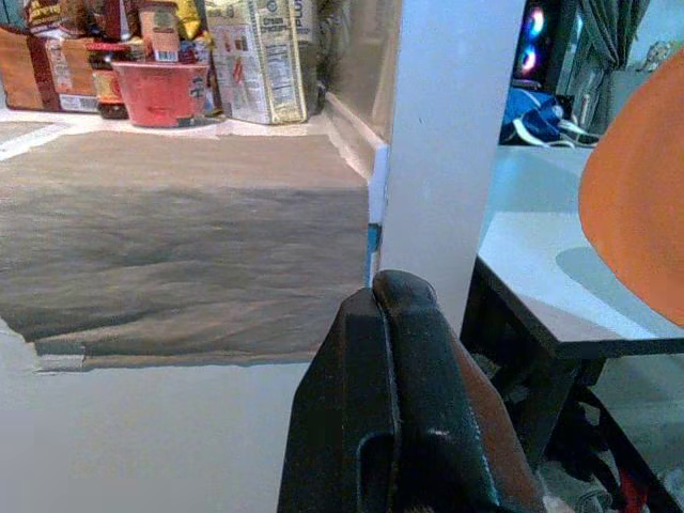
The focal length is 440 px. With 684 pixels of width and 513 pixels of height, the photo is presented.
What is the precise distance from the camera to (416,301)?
0.080 metres

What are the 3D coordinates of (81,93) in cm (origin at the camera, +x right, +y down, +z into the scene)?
(-42.6, -25.7, 69.5)

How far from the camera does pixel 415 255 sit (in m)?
0.403

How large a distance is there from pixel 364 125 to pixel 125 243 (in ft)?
0.818

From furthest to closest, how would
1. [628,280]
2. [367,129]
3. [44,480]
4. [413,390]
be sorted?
[44,480] → [367,129] → [628,280] → [413,390]

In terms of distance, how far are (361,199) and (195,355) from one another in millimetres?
229

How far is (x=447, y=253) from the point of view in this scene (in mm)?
408

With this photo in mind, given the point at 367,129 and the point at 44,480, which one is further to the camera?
the point at 44,480

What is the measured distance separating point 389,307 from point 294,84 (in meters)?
0.642

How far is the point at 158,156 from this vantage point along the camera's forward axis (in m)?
0.435

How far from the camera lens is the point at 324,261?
0.389 m

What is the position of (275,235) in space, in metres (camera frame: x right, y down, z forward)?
(-0.060, -0.015, 0.371)

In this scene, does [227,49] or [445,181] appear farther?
[227,49]

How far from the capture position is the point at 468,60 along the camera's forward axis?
33.3 centimetres

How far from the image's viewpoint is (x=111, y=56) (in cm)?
63.5

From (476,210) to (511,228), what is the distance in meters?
0.154

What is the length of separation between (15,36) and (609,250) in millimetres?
851

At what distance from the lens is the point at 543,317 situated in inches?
13.70

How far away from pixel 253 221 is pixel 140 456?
0.341 meters

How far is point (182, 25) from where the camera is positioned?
2.165 ft

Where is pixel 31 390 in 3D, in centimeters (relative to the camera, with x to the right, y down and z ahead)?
(-31.9, 14.1, 43.6)

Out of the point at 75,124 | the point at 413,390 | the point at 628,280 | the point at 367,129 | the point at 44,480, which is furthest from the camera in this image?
the point at 75,124

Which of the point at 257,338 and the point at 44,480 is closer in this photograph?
the point at 257,338
